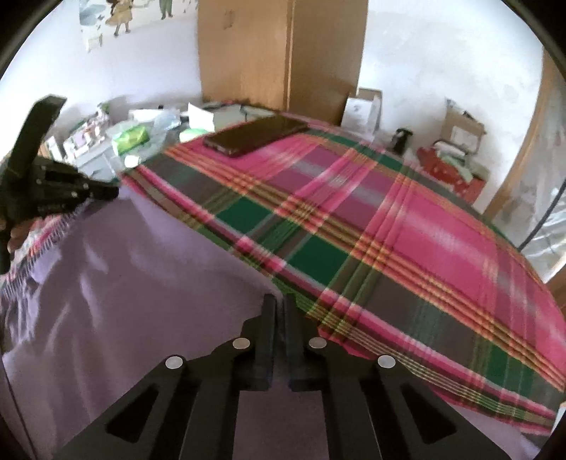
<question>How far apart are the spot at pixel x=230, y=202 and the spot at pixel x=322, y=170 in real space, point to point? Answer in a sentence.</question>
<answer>The real-world distance between the spot at pixel x=230, y=202 and the spot at pixel x=322, y=170 is approximately 11.6 centimetres.</answer>
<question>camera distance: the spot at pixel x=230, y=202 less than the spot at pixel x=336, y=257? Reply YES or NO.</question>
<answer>NO</answer>
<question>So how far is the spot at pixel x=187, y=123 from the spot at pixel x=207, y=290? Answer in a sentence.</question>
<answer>As the crow flies, the spot at pixel x=187, y=123 to the spot at pixel x=207, y=290 is 79.3 centimetres.</answer>
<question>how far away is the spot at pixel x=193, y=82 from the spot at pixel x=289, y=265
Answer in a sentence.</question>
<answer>The spot at pixel x=289, y=265 and the spot at pixel x=193, y=82 are 155.0 centimetres apart.</answer>
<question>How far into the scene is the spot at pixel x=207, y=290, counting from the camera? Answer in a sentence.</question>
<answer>Relative to the camera, the spot at pixel x=207, y=290 sits at a depth of 14.0 centimetres.</answer>
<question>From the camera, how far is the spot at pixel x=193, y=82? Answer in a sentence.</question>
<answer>The camera sees the spot at pixel x=193, y=82 at a depth of 108.0 centimetres.</answer>
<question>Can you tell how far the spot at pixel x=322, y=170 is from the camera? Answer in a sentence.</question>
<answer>Seen from the camera, the spot at pixel x=322, y=170 lies at a depth of 24.6 centimetres.</answer>
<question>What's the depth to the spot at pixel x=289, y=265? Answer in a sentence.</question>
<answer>The spot at pixel x=289, y=265 has a depth from the camera of 16.2 centimetres.</answer>
